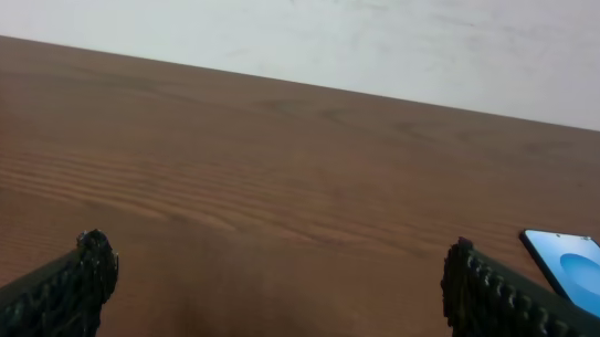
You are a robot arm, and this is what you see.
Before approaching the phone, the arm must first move eleven inches to the right and seven inches down.
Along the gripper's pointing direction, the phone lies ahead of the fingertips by six inches.
